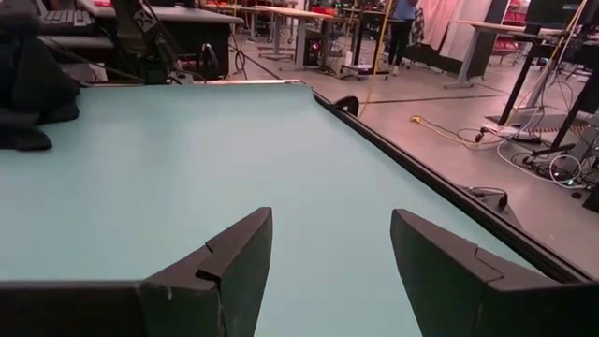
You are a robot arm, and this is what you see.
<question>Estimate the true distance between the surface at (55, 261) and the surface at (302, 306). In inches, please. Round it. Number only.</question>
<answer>9</answer>
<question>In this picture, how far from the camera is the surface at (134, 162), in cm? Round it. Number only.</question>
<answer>42</answer>
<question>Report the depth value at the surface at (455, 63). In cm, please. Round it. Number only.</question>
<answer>536</answer>
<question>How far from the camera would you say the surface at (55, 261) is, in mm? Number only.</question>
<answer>264</answer>
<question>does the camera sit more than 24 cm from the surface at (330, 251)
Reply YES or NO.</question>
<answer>YES</answer>
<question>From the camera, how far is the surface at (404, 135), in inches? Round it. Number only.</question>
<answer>124</answer>
